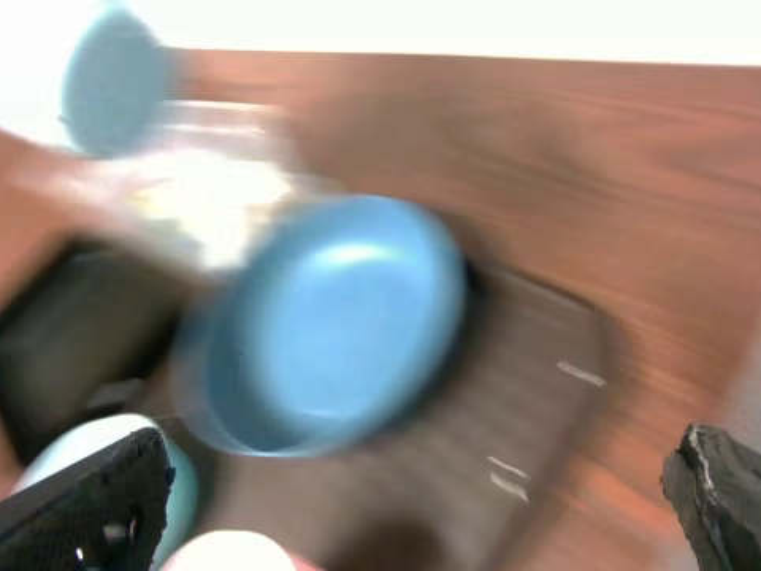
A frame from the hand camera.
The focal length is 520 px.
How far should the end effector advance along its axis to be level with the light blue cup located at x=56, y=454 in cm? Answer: About 23.0cm
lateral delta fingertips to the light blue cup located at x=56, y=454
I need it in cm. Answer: Left by 27.7cm
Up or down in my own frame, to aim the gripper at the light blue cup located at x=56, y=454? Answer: Down
